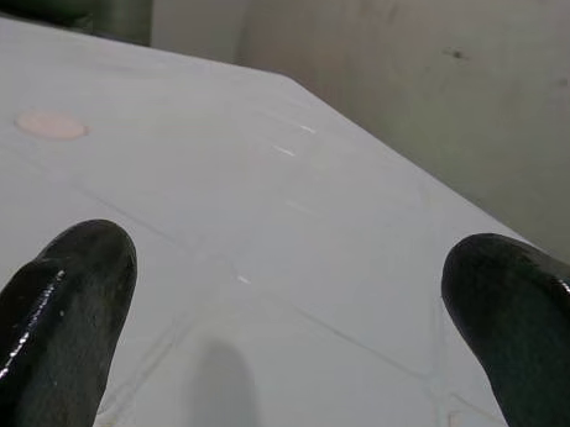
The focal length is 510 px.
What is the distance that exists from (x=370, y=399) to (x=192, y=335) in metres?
0.075

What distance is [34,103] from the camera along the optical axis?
377 mm

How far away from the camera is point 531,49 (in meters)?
0.824

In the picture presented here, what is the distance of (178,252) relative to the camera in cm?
25.2

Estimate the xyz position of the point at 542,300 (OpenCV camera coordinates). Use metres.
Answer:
(0.038, 0.013, 0.076)

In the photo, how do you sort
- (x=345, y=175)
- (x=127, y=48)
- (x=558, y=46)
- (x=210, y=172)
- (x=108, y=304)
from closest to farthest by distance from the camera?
(x=108, y=304), (x=210, y=172), (x=345, y=175), (x=127, y=48), (x=558, y=46)

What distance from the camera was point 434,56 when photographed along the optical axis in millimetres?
929

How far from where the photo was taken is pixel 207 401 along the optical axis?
0.174m

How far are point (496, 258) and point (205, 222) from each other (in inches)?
8.58

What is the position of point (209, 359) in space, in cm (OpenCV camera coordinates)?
(-2.9, 5.6, 19.2)

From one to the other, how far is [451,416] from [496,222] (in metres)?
0.307

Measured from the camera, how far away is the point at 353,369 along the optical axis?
215 mm

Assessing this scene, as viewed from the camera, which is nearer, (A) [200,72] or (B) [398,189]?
(B) [398,189]

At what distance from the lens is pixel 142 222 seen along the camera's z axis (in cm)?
26.8

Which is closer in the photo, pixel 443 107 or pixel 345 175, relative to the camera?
pixel 345 175

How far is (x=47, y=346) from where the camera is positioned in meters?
0.063

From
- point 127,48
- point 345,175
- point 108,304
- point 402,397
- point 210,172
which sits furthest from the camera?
point 127,48

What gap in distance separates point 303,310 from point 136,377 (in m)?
0.093

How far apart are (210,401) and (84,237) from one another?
4.15 inches

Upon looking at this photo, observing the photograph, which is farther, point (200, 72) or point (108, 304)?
point (200, 72)

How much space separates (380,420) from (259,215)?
0.522ft

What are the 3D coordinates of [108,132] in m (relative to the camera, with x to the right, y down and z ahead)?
(-0.132, -0.061, 0.370)

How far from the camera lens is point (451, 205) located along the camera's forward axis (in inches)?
18.90
